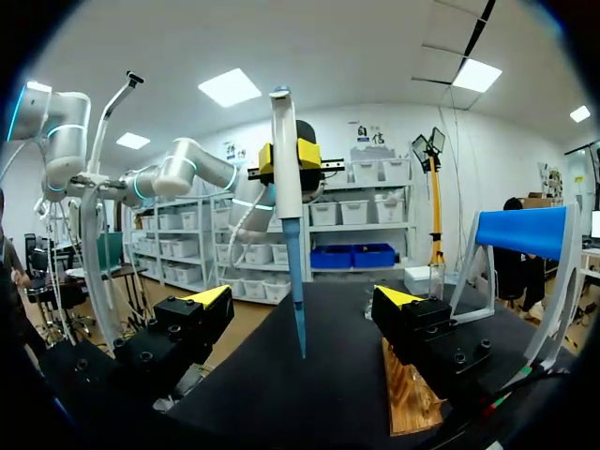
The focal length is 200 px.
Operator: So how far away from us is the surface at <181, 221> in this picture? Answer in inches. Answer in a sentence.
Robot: The surface at <181, 221> is at a depth of 109.7 inches.
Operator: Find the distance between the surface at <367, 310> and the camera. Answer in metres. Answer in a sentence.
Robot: Seen from the camera, the surface at <367, 310> lies at a depth of 0.460 metres.
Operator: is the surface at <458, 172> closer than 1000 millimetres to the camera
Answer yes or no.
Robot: No.
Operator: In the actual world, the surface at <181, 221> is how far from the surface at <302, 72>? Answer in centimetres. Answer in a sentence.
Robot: Taking depth into account, the surface at <181, 221> and the surface at <302, 72> are 278.4 centimetres apart.
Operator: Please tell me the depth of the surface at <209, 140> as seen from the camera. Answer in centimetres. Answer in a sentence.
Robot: From the viewpoint of this photo, the surface at <209, 140> is 299.3 centimetres away.
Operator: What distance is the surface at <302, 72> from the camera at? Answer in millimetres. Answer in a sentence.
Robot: The camera is separated from the surface at <302, 72> by 1769 millimetres.
